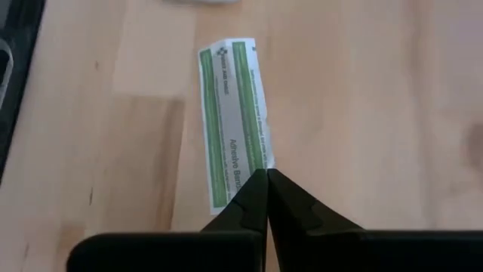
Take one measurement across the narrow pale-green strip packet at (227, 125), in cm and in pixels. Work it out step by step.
True size ≈ 3.4 cm
Edges: (203, 128), (267, 122)
Size in the image = √((267 − 203)² + (128 − 122)²) = 64 px
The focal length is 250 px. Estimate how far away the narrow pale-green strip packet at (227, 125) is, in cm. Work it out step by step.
Distance = focal length × true size ÷ size in the image = 250 × 3.4 ÷ 64 = 13.3 cm
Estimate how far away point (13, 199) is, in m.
0.123
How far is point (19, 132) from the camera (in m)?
0.130
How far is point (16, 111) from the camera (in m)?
0.131
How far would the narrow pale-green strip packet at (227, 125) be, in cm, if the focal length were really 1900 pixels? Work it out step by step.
Distance = focal length × true size ÷ size in the image = 1900 × 3.4 ÷ 64 = 100.9 cm
